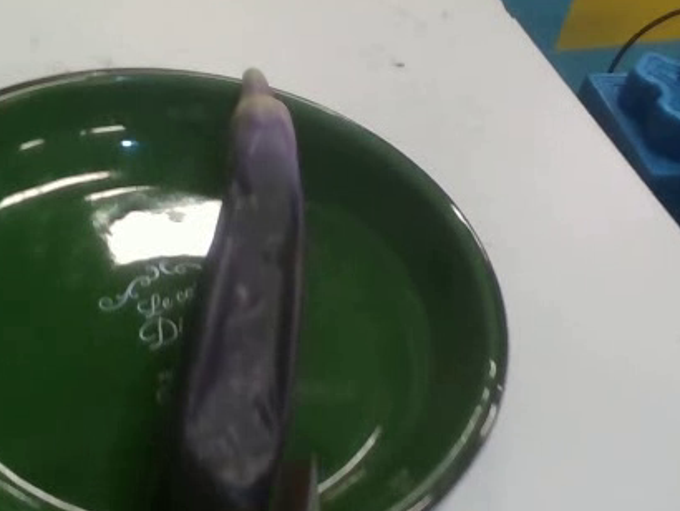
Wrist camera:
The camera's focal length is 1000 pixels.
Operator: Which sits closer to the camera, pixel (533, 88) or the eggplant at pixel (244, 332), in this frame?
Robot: The eggplant at pixel (244, 332).
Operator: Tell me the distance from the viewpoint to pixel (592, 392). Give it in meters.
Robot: 0.381 meters.
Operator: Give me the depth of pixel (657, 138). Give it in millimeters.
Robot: 932 millimeters.
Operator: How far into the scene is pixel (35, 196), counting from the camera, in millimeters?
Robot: 381 millimeters.
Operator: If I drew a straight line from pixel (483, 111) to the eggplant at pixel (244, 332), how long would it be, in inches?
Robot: 8.9 inches.
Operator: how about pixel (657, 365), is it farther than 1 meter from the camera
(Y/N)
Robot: N.
